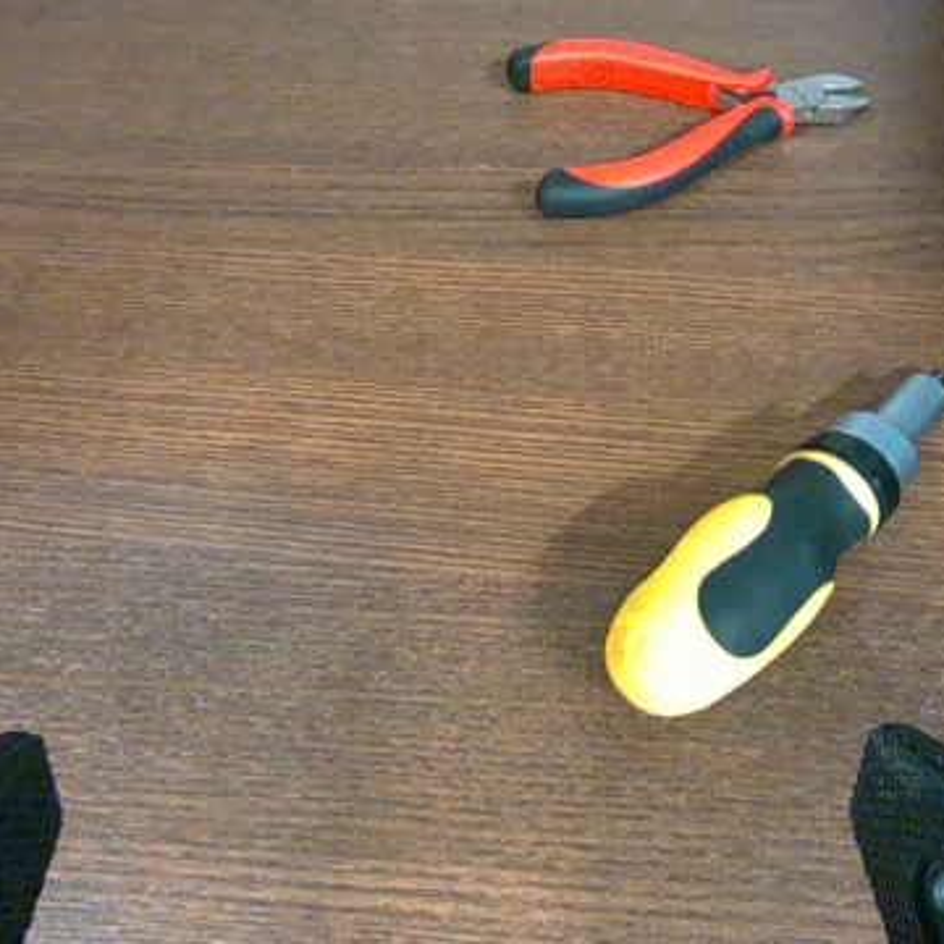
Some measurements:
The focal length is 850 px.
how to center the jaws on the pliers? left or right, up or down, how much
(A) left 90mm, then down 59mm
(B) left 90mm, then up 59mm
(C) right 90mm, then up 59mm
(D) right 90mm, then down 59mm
(C) right 90mm, then up 59mm
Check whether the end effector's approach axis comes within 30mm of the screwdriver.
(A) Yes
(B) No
(B) No
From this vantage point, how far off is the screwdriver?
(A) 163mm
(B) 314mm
(A) 163mm
